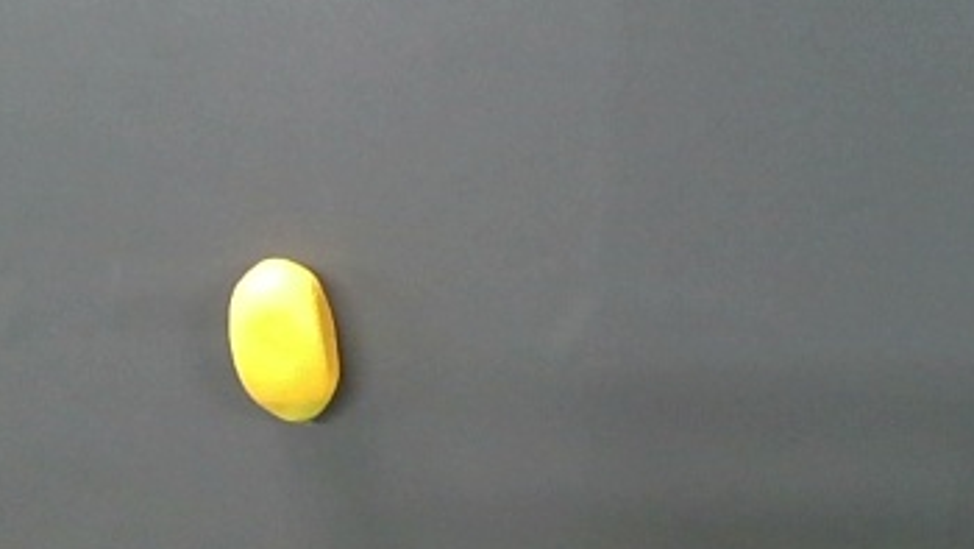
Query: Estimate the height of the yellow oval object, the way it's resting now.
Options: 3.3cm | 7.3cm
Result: 3.3cm
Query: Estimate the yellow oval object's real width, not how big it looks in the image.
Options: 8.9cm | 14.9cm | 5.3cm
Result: 5.3cm
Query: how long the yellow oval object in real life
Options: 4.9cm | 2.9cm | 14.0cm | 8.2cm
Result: 8.2cm
